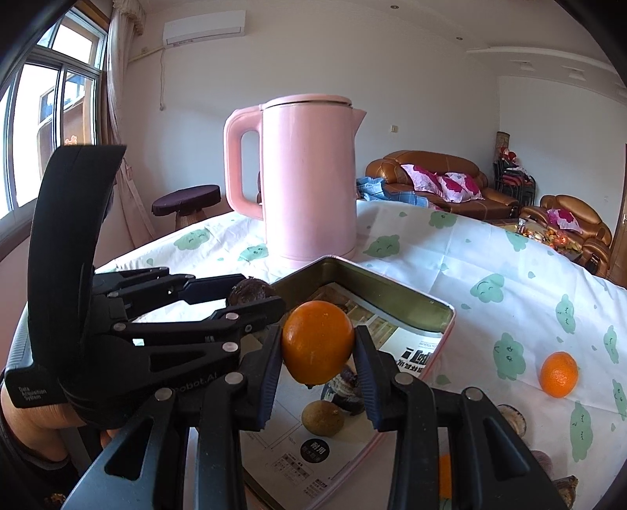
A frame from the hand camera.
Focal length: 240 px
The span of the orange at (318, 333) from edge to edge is 33 millimeters.
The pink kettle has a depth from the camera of 294 millimeters.
